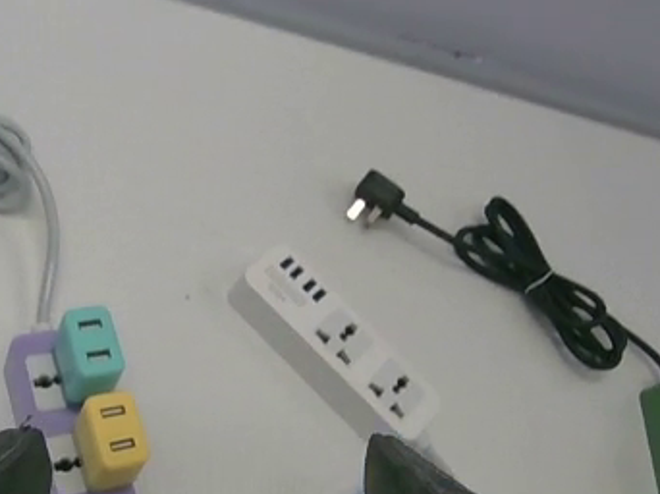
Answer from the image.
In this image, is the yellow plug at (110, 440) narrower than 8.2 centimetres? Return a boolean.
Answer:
True
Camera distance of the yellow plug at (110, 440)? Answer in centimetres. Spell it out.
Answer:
Thirty-seven centimetres.
